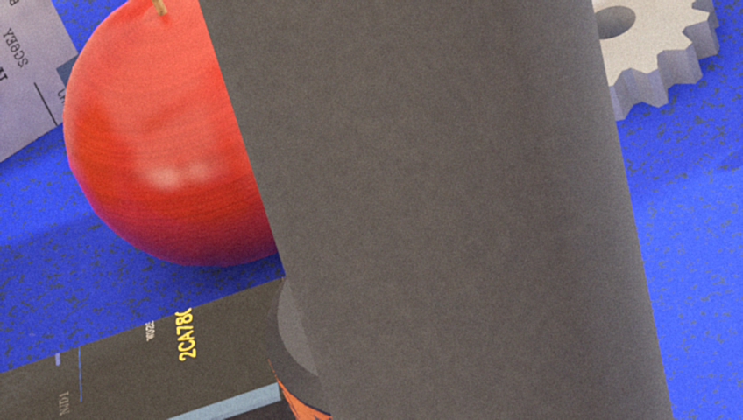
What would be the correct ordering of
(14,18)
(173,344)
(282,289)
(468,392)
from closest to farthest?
(468,392) < (282,289) < (173,344) < (14,18)

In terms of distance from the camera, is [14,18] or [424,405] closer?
[424,405]

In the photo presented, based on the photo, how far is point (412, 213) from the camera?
311mm

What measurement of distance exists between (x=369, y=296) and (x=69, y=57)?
45.4 centimetres

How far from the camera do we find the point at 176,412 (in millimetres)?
597

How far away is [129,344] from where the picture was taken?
2.042ft

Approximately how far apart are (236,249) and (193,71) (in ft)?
0.17

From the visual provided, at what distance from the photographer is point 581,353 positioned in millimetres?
333

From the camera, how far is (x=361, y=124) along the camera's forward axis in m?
0.30

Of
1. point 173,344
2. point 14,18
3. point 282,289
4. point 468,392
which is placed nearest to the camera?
point 468,392

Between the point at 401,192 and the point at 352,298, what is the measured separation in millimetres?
22

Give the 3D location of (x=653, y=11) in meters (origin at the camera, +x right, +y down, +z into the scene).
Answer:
(0.079, -0.056, 0.694)

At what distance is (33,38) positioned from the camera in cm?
75.3

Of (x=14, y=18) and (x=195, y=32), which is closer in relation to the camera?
(x=195, y=32)

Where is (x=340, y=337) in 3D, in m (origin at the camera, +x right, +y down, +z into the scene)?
(-0.004, 0.017, 0.332)

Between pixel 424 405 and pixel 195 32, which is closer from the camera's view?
pixel 424 405

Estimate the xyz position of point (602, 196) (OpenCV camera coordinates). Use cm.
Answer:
(3.0, -0.2, 32.4)

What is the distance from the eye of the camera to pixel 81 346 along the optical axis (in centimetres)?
62.8

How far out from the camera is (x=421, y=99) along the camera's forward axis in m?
0.30

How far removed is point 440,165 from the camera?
1.002 feet

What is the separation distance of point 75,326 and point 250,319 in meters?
0.10

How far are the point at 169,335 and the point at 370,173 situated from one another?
1.047ft

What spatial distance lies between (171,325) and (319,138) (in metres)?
0.32
